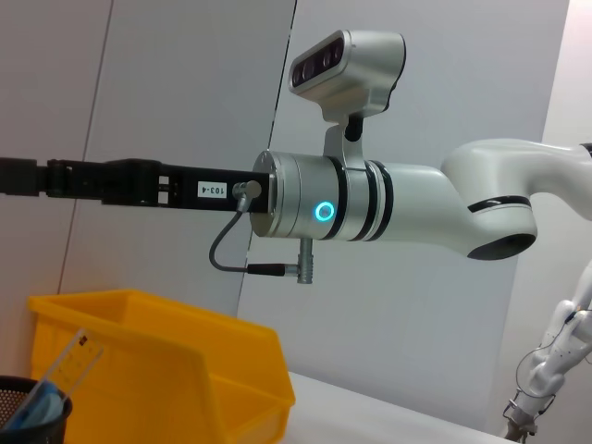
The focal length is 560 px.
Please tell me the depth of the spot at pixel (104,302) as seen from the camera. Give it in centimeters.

The depth is 58.1 cm.

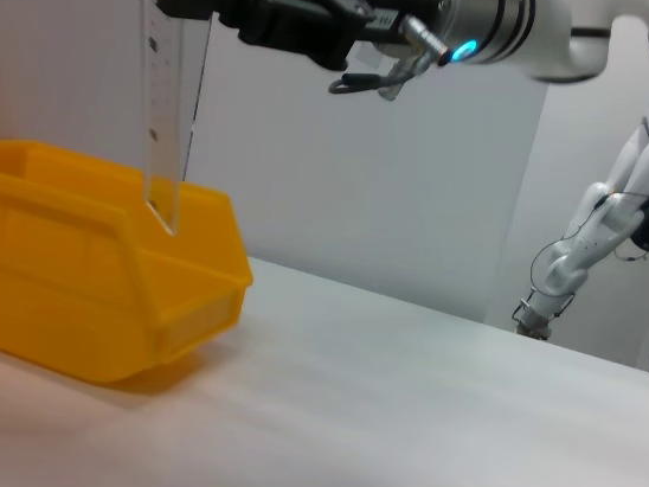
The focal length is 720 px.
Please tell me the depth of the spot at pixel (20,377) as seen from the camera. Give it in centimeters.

The depth is 45.8 cm.

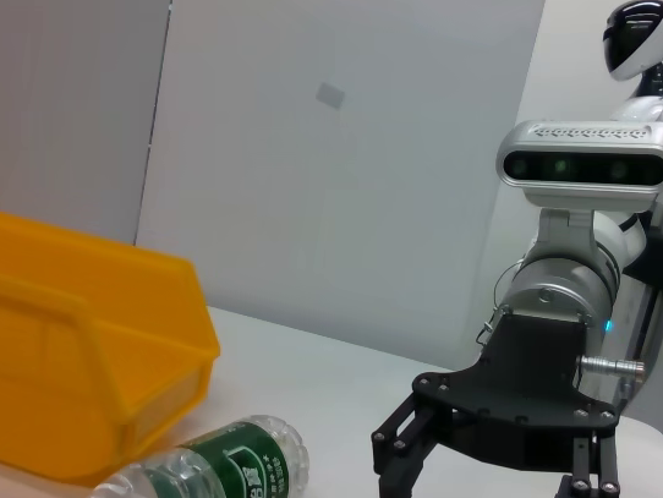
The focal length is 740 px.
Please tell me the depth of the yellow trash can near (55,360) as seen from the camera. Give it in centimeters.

The depth is 42.2 cm.

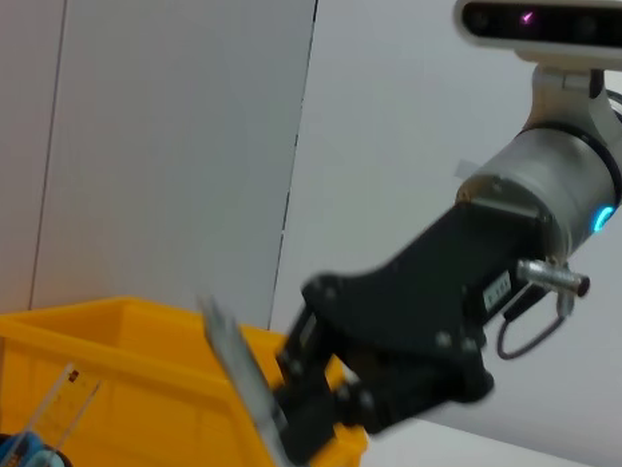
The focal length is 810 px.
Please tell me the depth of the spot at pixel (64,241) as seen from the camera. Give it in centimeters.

The depth is 57.2 cm.

